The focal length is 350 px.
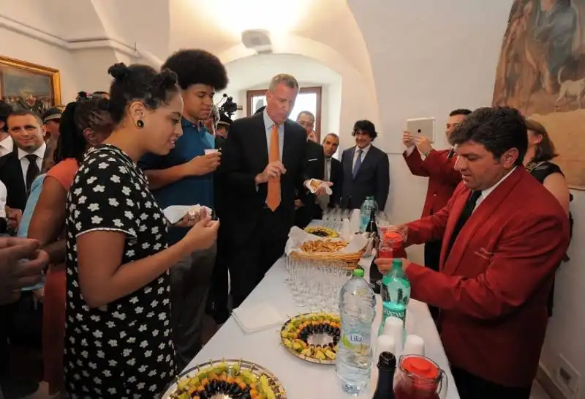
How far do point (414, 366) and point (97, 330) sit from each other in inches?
37.6

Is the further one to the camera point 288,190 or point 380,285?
point 288,190

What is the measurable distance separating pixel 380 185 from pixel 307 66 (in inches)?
151

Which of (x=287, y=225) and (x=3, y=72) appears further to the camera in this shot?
(x=3, y=72)

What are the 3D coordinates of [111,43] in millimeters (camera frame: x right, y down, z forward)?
(-2218, -1909, 4305)

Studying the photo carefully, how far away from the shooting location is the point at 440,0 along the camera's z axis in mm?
3686

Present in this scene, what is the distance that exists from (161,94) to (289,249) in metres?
1.06

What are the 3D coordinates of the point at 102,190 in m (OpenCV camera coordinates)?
(-0.55, -0.03, 1.01)

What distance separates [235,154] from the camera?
7.71ft

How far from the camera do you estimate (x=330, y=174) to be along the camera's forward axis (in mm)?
4637

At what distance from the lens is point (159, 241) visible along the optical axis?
3.89ft

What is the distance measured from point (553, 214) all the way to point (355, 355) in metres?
0.88

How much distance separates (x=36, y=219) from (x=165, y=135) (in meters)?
0.60

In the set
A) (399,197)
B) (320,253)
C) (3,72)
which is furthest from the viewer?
(399,197)

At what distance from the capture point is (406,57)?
423cm

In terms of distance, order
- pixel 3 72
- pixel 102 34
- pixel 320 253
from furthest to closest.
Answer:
pixel 102 34, pixel 3 72, pixel 320 253

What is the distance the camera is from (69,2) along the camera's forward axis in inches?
157

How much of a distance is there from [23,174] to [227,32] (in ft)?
12.9

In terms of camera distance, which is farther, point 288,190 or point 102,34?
point 102,34

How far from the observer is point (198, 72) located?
74.7 inches

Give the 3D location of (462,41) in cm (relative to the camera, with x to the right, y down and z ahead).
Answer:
(182, -169, 375)

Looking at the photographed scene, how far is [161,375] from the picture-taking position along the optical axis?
1215mm

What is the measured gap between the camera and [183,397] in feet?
3.03
